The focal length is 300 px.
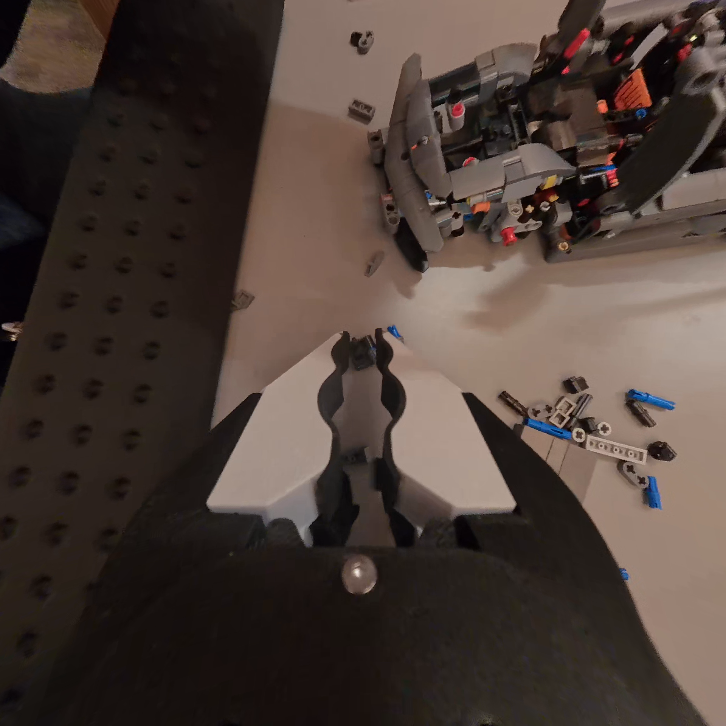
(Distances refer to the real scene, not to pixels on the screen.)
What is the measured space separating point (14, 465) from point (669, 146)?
308 millimetres

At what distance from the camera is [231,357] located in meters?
0.17

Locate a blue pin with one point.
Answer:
[394,332]

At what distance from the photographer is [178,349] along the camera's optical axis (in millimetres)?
154

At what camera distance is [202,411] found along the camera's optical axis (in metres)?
0.16

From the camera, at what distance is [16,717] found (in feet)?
0.41

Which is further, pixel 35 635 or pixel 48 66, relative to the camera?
pixel 48 66

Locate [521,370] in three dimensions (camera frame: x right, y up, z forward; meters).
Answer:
(0.091, -0.004, 0.175)

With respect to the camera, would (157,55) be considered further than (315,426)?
Yes

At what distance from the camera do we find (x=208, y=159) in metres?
0.17

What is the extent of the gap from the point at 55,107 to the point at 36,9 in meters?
1.56

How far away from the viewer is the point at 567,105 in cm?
15.1

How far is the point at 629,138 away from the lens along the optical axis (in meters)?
0.15

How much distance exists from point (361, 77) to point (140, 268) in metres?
0.19

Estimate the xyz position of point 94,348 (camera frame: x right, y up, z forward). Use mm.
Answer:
(-133, 7, 152)

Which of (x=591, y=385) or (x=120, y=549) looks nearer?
(x=120, y=549)

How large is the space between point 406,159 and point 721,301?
0.679ft

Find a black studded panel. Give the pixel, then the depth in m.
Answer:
[118, 275], 0.158 m

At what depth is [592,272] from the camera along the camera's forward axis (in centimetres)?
18.6
